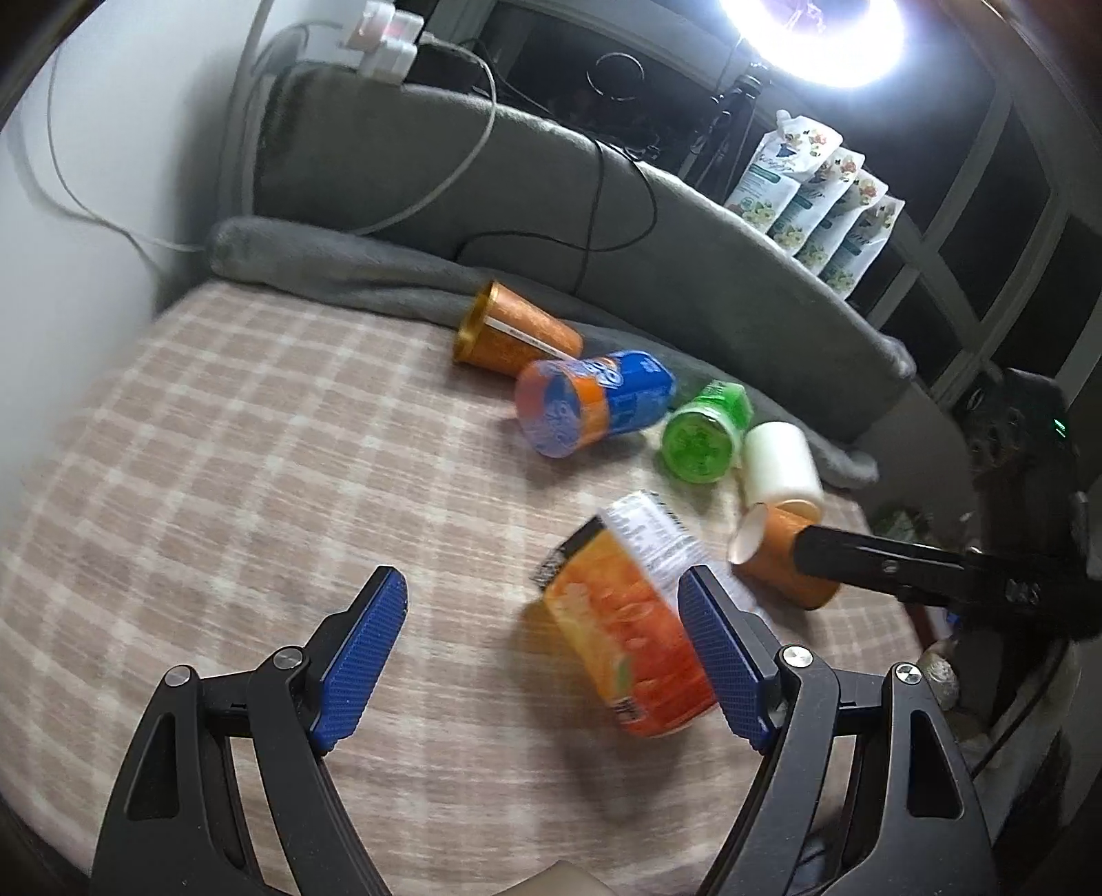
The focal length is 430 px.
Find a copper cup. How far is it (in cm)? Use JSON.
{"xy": [503, 334], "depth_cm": 29.0}
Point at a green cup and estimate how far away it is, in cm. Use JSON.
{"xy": [702, 437], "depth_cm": 31.9}
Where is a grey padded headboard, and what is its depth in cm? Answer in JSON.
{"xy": [346, 147], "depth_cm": 26.4}
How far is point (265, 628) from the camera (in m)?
0.15
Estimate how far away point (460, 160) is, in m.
0.28
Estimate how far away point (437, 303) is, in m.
0.33
